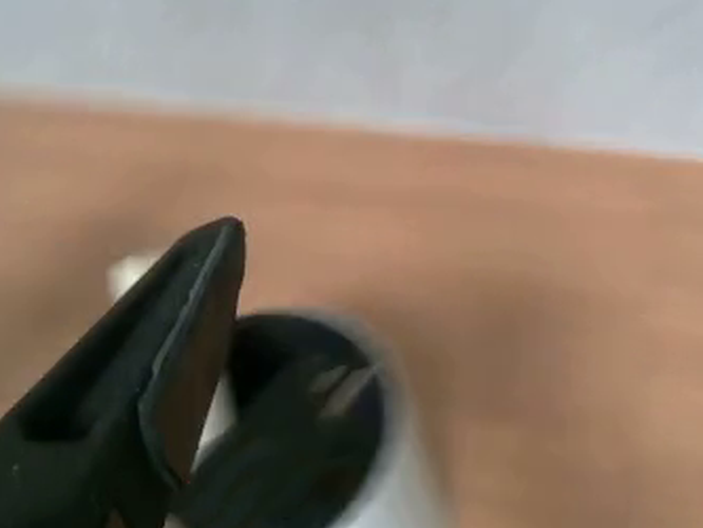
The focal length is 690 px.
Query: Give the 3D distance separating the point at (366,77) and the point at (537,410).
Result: 442 mm.
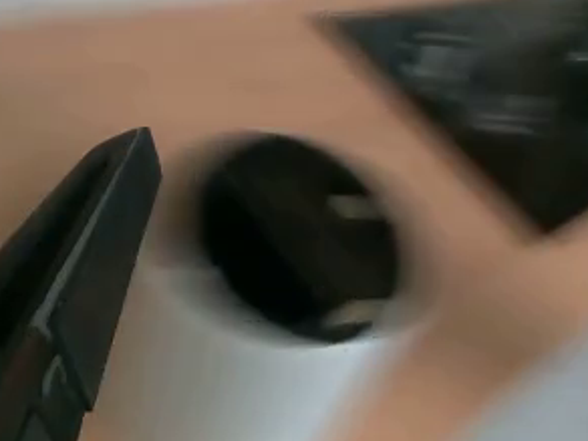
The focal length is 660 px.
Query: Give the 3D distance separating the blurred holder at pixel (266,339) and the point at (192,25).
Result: 578 mm.
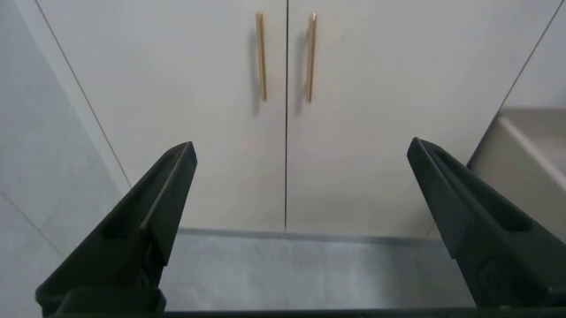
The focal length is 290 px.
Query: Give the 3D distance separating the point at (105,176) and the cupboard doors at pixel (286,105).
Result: 493 mm.
